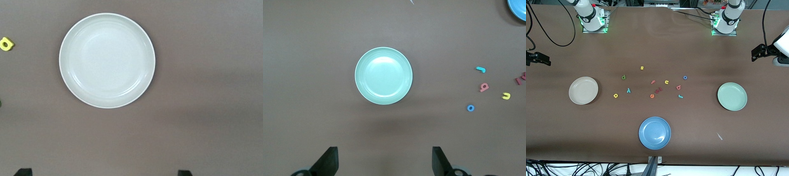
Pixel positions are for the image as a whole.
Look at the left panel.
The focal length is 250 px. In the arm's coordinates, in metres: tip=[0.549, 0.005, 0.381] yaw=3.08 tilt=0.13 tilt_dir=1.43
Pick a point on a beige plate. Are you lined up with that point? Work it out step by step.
Beige plate: pixel (106, 60)
Where the gripper would land: (118, 71)
Error right in the picture ≈ -0.024 m
Error up in the picture ≈ 0.023 m
Picture right, in the arm's axes = (cos(yaw), sin(yaw)) = (cos(3.08), sin(3.08)) = (-0.998, 0.062)
Picture up, in the arm's axes = (-sin(yaw), cos(yaw)) = (-0.062, -0.998)
Move = error right × picture right + error up × picture up = -0.024 × (-0.998, 0.062) + 0.023 × (-0.062, -0.998) = (0.023, -0.024) m
Target = tip + move = (0.549, 0.005) + (0.023, -0.024) = (0.572, -0.019) m
Length of the move = √(0.023² + (-0.024)²) = 0.033 m
Lined up (within 0.02 m)? 0.033 ≥ 0.02, so no
